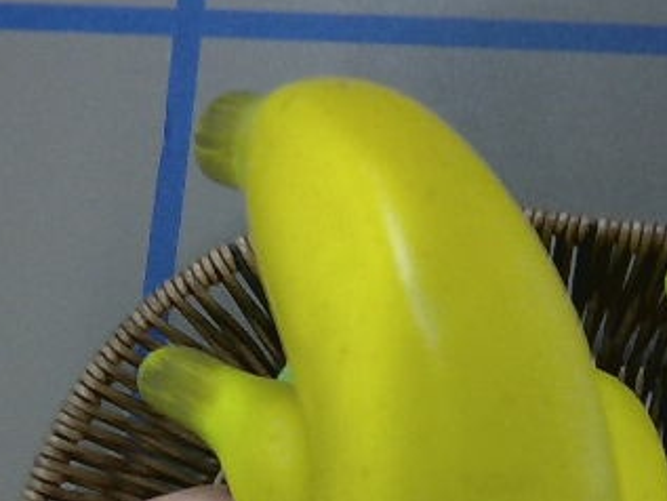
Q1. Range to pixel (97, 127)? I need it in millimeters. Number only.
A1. 345

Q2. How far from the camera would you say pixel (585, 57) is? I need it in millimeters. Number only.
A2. 326

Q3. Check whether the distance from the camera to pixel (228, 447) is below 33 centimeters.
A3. yes

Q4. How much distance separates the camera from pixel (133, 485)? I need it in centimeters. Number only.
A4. 29.5

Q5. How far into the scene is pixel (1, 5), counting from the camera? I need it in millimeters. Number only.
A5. 360

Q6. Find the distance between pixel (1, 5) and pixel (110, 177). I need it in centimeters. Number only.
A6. 7.7

